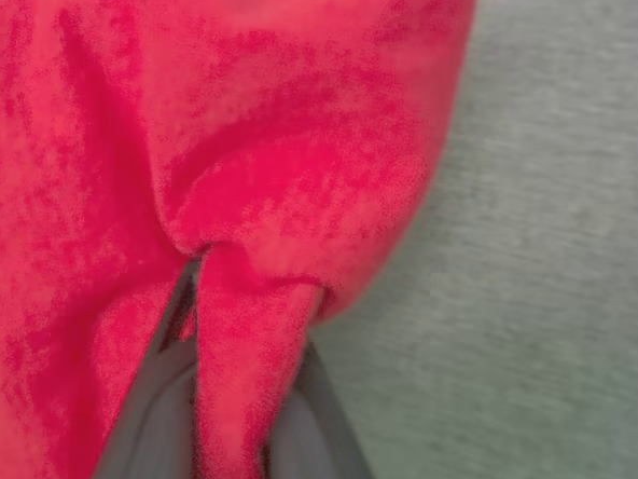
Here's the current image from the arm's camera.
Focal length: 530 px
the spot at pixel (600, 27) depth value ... 13 cm.
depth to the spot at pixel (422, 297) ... 12 cm.
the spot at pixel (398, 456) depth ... 12 cm.
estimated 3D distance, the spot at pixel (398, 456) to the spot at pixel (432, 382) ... 2 cm.
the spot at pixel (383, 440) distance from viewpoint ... 12 cm.
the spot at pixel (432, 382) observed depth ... 12 cm.
